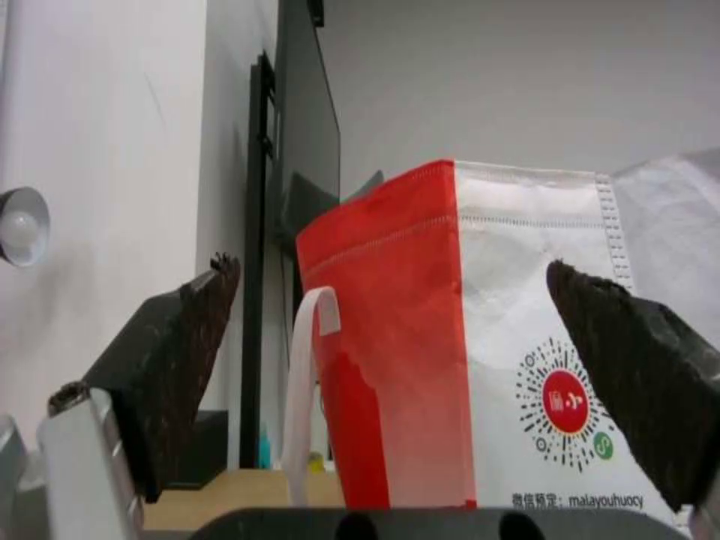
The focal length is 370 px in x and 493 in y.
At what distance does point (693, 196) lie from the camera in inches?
7.26

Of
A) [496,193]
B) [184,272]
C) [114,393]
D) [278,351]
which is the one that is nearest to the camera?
[114,393]

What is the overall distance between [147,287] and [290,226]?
0.360 m

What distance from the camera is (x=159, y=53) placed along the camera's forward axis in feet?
3.059

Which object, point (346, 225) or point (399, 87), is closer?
point (346, 225)

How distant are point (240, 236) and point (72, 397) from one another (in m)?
1.070

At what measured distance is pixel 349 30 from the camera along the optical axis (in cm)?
233.8

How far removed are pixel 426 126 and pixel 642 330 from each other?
7.708 ft

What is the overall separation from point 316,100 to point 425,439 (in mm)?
1245

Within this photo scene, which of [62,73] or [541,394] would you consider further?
[62,73]

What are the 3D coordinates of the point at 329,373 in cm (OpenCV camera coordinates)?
(-1.9, 4.7, 22.4)

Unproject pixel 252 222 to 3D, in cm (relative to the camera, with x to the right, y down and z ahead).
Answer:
(-29.7, -10.2, 99.1)

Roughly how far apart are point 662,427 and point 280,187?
0.811 meters

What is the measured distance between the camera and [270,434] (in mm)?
1094

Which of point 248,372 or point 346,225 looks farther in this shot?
point 248,372

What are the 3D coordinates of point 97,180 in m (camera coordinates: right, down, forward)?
(-0.663, -0.174, 0.907)

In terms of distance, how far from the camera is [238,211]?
1092 millimetres

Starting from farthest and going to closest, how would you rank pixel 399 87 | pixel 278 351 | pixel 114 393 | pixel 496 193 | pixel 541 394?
pixel 399 87, pixel 278 351, pixel 496 193, pixel 541 394, pixel 114 393

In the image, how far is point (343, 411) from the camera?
212mm

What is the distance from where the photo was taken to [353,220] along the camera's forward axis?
22.3cm

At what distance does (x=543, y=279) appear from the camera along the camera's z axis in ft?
0.605

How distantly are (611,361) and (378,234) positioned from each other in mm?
135

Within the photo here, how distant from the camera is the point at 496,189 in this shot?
19.3cm
